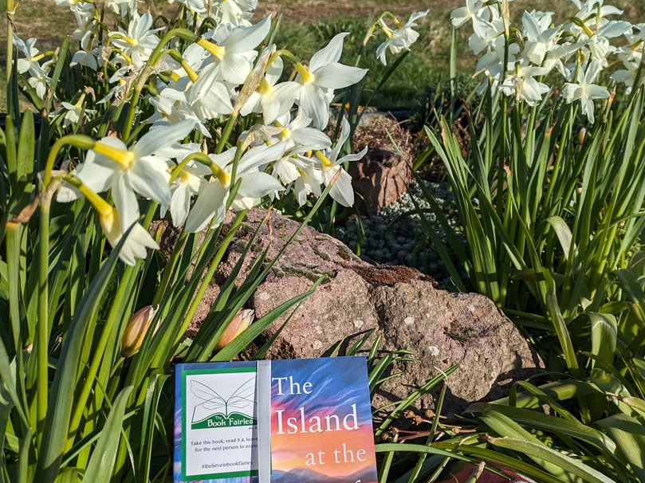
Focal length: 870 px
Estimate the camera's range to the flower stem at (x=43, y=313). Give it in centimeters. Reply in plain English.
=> The flower stem at (x=43, y=313) is at a depth of 48.0 cm.
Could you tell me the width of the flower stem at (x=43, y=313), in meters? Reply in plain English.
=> The estimated width of the flower stem at (x=43, y=313) is 0.005 m.
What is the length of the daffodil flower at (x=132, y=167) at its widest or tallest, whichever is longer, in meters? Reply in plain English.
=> The longest measurement of the daffodil flower at (x=132, y=167) is around 0.071 m.
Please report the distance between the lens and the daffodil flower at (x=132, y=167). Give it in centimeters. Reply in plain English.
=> The distance from the camera to the daffodil flower at (x=132, y=167) is 43.4 cm.
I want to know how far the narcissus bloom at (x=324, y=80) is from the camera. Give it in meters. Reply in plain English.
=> From the viewpoint of this photo, the narcissus bloom at (x=324, y=80) is 0.539 m away.
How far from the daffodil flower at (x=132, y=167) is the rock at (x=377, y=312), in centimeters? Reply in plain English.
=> The rock at (x=377, y=312) and the daffodil flower at (x=132, y=167) are 35.4 cm apart.
